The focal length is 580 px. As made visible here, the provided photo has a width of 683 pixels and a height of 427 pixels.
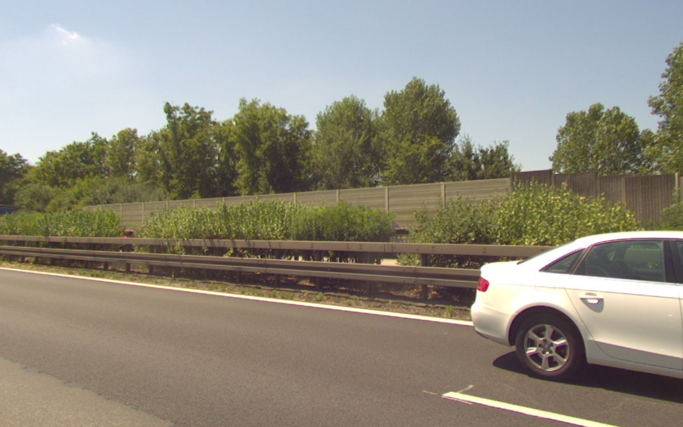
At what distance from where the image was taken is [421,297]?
6481 mm

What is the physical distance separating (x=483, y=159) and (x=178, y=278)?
26.6 m

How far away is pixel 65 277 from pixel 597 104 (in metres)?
37.7

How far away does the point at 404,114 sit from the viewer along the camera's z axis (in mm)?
50912

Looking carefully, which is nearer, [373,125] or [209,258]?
[209,258]

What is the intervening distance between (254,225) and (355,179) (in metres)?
31.6

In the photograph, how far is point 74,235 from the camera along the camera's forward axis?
19689 mm

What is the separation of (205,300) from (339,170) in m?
34.3

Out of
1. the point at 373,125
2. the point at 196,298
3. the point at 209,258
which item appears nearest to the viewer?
the point at 196,298

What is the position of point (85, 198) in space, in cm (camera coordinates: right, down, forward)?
(-2999, -167, 6665)

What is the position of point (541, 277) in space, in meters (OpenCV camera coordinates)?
(2.00, 0.62, 5.85)

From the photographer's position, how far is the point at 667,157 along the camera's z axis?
33.3m

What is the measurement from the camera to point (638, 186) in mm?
26231

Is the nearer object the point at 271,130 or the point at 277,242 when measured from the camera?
the point at 277,242

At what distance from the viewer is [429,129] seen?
5051 cm

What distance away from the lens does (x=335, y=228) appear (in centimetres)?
1256

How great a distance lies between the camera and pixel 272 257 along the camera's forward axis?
14182mm

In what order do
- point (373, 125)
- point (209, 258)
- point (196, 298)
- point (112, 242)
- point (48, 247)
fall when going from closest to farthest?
point (196, 298) → point (209, 258) → point (112, 242) → point (48, 247) → point (373, 125)

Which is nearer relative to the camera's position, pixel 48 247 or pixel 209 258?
pixel 209 258

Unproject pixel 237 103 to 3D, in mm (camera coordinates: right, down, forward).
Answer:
(-9321, -9565, 51592)

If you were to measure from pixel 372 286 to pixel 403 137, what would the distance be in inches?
1707

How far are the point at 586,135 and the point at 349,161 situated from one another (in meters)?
17.8

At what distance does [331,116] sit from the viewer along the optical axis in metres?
51.5
